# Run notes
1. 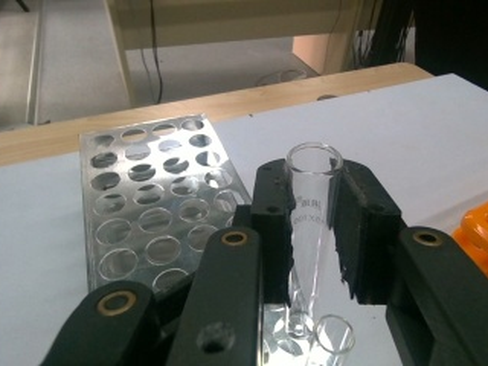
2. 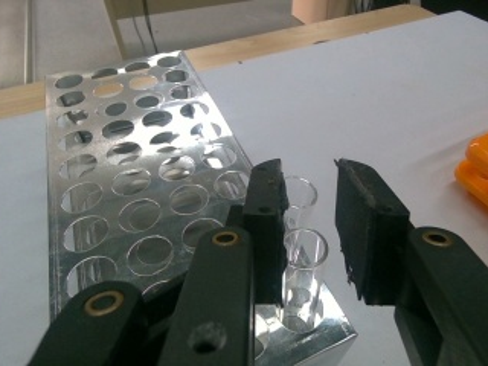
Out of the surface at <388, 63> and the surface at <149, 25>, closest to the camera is the surface at <388, 63>.
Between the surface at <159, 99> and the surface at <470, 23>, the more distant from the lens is the surface at <470, 23>.
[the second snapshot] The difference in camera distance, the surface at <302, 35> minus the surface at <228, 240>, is 423 mm.
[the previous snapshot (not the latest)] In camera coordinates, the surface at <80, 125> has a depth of 443 mm.
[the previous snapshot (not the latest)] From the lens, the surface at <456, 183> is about 343 mm away.
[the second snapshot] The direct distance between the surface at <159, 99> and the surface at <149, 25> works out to 1386 mm.
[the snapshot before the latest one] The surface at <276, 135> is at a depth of 402 mm.
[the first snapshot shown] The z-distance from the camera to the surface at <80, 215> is 307 mm.
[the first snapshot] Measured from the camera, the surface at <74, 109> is 1711 mm away.
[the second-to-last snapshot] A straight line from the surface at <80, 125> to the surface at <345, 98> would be 362 mm long.
